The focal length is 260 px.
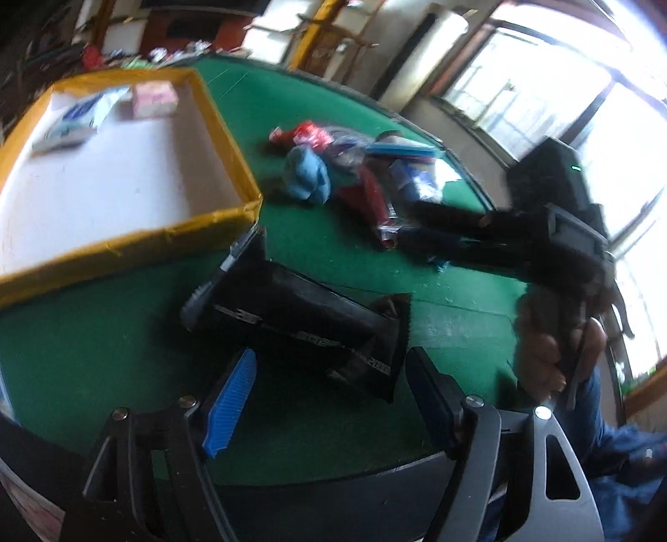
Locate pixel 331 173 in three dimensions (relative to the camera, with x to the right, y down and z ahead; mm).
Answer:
(0, -130, 290)

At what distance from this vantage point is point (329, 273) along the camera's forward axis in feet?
0.672

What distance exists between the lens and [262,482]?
0.101 meters

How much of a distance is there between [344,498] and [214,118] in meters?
0.318

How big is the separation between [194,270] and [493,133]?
193.0 cm

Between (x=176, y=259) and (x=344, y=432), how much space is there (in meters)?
0.154

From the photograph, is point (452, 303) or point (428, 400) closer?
point (428, 400)

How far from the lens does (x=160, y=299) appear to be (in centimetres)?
12.9

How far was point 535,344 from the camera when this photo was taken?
129 millimetres

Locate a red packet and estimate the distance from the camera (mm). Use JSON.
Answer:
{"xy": [304, 134], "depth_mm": 255}

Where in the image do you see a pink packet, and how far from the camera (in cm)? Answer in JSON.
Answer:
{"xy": [154, 100], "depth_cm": 17.9}

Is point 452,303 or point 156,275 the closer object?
point 156,275

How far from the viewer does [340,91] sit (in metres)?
0.575

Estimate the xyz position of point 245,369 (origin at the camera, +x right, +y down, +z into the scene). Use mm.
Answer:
(-36, 37, 99)

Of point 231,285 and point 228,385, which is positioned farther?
point 231,285

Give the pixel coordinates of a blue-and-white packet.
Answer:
(73,123)

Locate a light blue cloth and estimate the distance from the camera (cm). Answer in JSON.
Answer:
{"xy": [309, 177], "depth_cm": 20.0}

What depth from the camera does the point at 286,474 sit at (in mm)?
109

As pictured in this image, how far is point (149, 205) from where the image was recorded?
0.490ft

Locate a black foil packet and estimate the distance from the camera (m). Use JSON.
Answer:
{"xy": [292, 317], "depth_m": 0.122}

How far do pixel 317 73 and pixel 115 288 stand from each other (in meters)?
1.404

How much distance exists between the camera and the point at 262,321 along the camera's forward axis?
0.396 ft

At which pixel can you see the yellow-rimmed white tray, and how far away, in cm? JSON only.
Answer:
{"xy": [246, 184], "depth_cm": 16.1}
